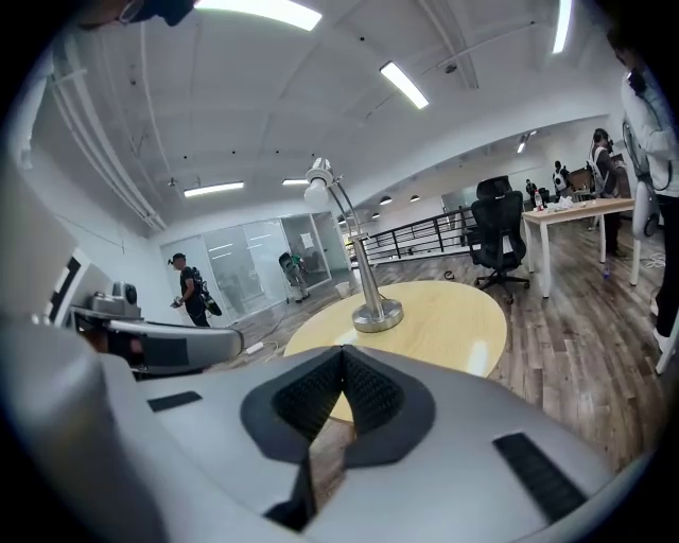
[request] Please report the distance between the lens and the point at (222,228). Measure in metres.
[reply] 3.52
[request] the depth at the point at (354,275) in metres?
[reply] 4.76
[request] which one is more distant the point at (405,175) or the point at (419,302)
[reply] point at (405,175)
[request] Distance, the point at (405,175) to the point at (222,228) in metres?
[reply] 4.82
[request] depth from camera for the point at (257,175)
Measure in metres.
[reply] 3.75
